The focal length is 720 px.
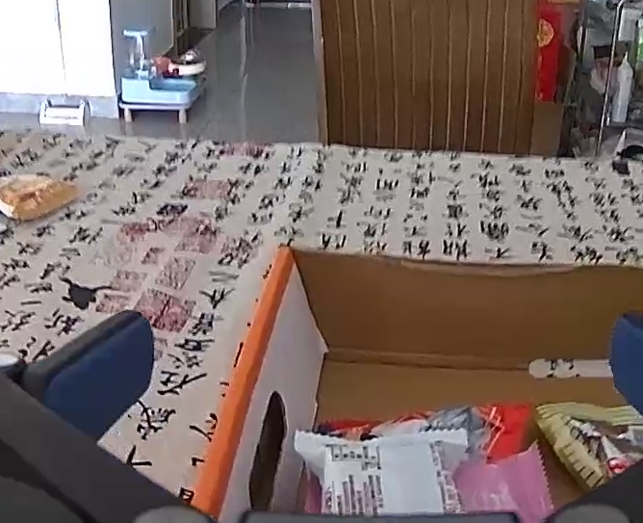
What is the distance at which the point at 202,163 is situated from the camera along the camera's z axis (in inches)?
24.21

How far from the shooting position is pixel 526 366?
0.378 meters

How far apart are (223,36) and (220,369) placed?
366.5 centimetres

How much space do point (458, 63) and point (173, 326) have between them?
847 mm

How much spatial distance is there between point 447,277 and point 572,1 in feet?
7.582

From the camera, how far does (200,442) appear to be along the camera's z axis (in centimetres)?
33.7

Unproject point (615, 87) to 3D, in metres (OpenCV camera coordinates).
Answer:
(0.844, -0.484, 1.901)

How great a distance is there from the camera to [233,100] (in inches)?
114.95

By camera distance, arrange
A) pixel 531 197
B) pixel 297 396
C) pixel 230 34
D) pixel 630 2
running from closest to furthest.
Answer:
pixel 297 396 → pixel 531 197 → pixel 630 2 → pixel 230 34

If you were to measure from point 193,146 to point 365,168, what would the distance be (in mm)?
159

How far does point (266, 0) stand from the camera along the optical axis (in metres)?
4.432

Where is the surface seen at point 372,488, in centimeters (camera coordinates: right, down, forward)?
(1.5, 7.2, 21.9)

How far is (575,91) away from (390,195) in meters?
1.706

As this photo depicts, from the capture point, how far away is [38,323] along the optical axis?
410 mm

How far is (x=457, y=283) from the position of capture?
357 millimetres

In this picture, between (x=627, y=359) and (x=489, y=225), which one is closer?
(x=627, y=359)

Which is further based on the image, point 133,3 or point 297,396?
point 133,3

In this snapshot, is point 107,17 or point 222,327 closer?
point 222,327

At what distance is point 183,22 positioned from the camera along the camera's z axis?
354.3 cm

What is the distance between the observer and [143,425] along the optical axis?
0.345 meters

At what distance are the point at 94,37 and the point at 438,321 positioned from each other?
2.591 meters

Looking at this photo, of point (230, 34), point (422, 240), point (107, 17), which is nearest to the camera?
point (422, 240)

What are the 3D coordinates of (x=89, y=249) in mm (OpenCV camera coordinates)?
(-161, -4, 484)
